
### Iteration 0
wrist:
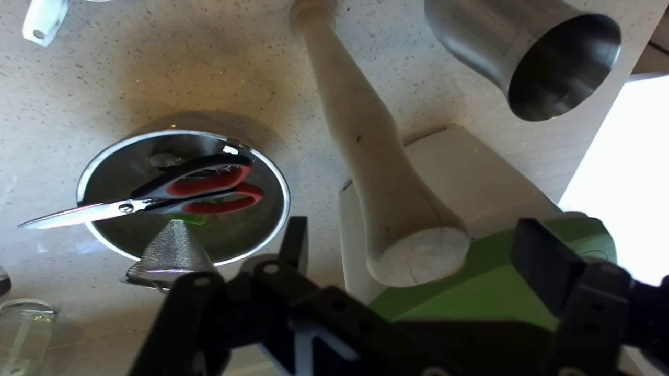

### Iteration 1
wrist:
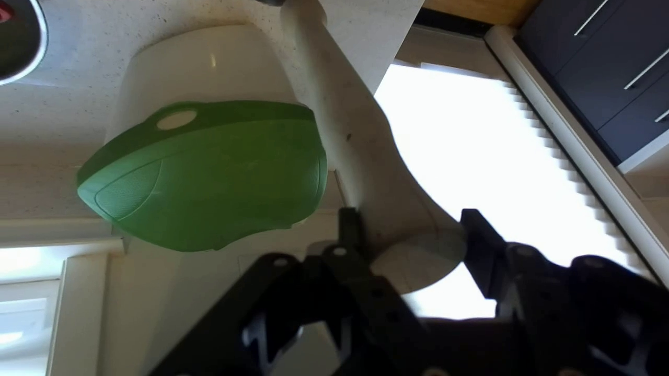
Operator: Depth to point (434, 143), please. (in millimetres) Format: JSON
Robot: {"answer_mm": 1322}
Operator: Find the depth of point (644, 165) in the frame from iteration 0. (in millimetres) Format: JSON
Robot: {"answer_mm": 1137}
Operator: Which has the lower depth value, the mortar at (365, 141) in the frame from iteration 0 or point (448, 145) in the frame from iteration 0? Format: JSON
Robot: {"answer": "mortar at (365, 141) in the frame from iteration 0"}
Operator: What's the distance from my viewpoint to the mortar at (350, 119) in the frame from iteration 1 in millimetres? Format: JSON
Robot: {"answer_mm": 200}
